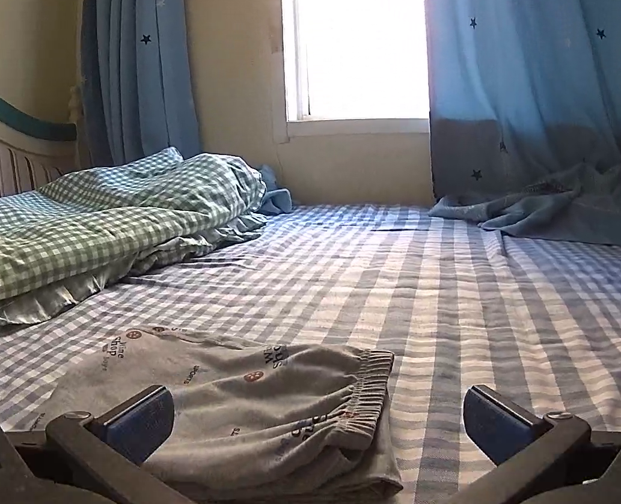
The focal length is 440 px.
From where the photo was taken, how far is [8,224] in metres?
0.742

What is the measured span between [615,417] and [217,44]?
1.569 m

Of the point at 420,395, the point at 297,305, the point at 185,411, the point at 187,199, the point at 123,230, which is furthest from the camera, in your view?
the point at 187,199

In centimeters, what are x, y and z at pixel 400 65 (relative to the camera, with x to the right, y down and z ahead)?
(29.2, -61.5, 137.3)

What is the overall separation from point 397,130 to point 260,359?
1.147m

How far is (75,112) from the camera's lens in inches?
61.80

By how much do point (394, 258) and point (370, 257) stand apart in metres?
0.047

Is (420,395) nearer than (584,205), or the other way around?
(420,395)

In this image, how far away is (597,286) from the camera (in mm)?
609

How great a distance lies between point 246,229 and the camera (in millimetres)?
1072

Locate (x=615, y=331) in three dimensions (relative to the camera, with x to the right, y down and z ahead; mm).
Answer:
(372, 91, 453)

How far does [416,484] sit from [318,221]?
3.265ft

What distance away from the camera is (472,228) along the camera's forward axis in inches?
41.62

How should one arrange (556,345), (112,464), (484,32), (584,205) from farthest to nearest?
(484,32)
(584,205)
(556,345)
(112,464)

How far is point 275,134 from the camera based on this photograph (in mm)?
1488

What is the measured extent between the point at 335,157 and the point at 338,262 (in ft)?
2.355

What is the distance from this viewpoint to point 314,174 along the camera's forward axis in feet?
4.862

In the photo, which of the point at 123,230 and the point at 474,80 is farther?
the point at 474,80

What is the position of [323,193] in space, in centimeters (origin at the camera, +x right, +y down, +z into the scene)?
(4.4, -19.3, 148.6)

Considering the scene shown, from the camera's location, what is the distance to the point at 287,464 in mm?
247

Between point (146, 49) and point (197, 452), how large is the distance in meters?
1.481

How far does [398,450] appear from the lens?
30.2 centimetres

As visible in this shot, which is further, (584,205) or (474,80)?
(474,80)
